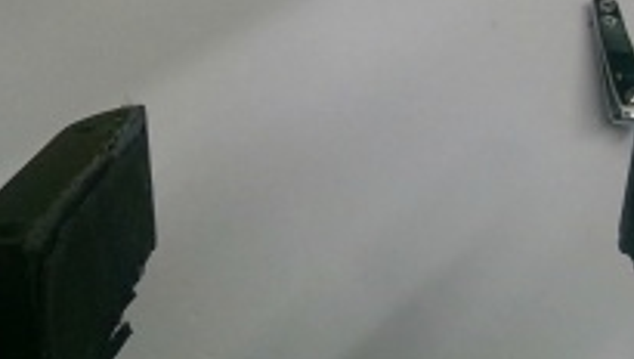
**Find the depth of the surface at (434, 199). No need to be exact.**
About 19 centimetres

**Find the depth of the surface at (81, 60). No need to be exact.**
About 20 centimetres

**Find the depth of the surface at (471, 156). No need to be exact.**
About 19 centimetres

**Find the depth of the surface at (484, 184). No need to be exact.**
About 19 centimetres

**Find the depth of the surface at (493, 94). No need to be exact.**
About 21 centimetres

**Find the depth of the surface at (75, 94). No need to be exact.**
About 20 centimetres

